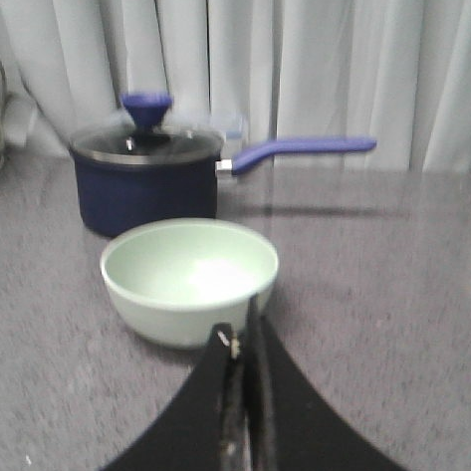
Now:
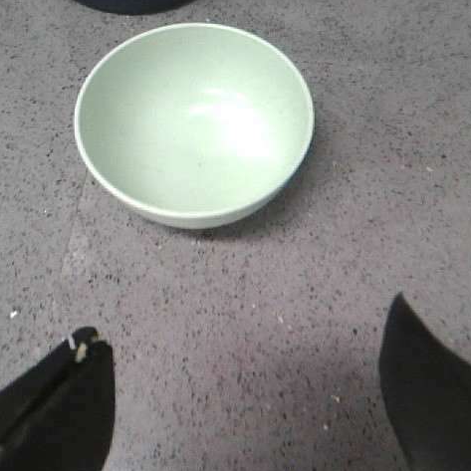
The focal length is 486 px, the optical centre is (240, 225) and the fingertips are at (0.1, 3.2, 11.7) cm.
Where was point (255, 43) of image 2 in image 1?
[234, 233]
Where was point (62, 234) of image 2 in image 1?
[71, 366]
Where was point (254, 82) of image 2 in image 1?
[234, 258]
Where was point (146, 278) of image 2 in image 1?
[142, 395]
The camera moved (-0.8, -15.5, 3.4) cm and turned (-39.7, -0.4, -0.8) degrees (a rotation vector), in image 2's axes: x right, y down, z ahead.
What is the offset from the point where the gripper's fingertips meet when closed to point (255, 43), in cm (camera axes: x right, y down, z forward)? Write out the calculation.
Same point in image 1: (234, 233)
Lens distortion: small
With the camera's turn undone = (234, 233) rotated by (39.7, 0.4, 0.8) degrees = (239, -165)
Parallax in y = -165 − 43 = -208 px
Pixels from centre = -165 − 225 = -390 px
Depth = (focal length × move down − pixels from centre × move ahead) ÷ parallax = (486 × (-15.5) − (-390) × 3.4) ÷ (-208) = (-7533 − (-1326)) ÷ (-208) = -6207 ÷ (-208) = 29.8 cm
Right of the camera = (x − centre x) × depth ÷ focal length = (255 − 240) × 29.8 ÷ 486 = 0.9 cm
Down from the camera = (y − centre y) × depth ÷ focal length = (43 − 225) × 29.8 ÷ 486 = -11.2 cm
From the fingertips = (right, down, depth) − fingertips = (0.9, -11.2, 29.8) − (0.1, 3.2, 11.7) = (0.8, -14.4, 18.1) cm
If I closed now, would that point be between the fingertips? no
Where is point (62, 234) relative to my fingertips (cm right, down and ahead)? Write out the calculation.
Same point in image 1: (71, 366)
Lens distortion: small
With the camera's turn undone = (71, 366) rotated by (39.7, 0.4, 0.8) degrees = (67, 11)
Parallax in y = 11 − 234 = -223 px
Pixels from centre = 11 − 225 = -214 px
Depth = (focal length × move down − pixels from centre × move ahead) ÷ parallax = (486 × (-15.5) − (-214) × 3.4) ÷ (-223) = (-7533 − (-727.6)) ÷ (-223) = -6805.4 ÷ (-223) = 30.5 cm
Right of the camera = (x − centre x) × depth ÷ focal length = (62 − 240) × 30.5 ÷ 486 = -11.2 cm
Down from the camera = (y − centre y) × depth ÷ focal length = (234 − 225) × 30.5 ÷ 486 = 0.6 cm
From the fingertips = (right, down, depth) − fingertips = (-11.2, 0.6, 30.5) − (0.1, 3.2, 11.7) = (-11.3, -2.6, 18.8) cm
If I closed now, would that point be between the fingertips? no
